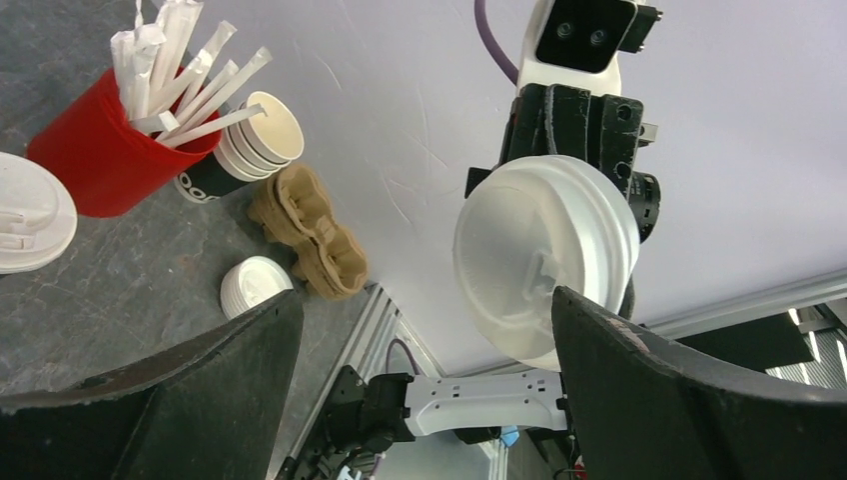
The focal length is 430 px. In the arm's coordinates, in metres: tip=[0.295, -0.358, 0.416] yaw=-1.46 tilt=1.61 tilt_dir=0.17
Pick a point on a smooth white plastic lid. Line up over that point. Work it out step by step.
Smooth white plastic lid: pixel (36, 202)
Going straight down, the gripper lands: left of the picture
Error right in the picture ≈ -0.091 m (as if seen from straight overhead; perspective puts the point's pixel right of the landing spot)
Error up in the picture ≈ 0.148 m
Picture right, in the arm's axes = (cos(yaw), sin(yaw)) = (cos(-1.46), sin(-1.46)) = (0.111, -0.994)
Picture up, in the arm's axes = (-sin(yaw), cos(yaw)) = (0.994, 0.111)
Move = error right * picture right + error up * picture up = -0.091 * (0.111, -0.994) + 0.148 * (0.994, 0.111) = (0.137, 0.107) m
New position = tip + move = (0.295, -0.358) + (0.137, 0.107) = (0.432, -0.251) m
Length of the move = sqrt(0.137^2 + 0.107^2) = 0.174 m
Lined up to begin with (within 0.02 m)? 0.174 >= 0.02, so no
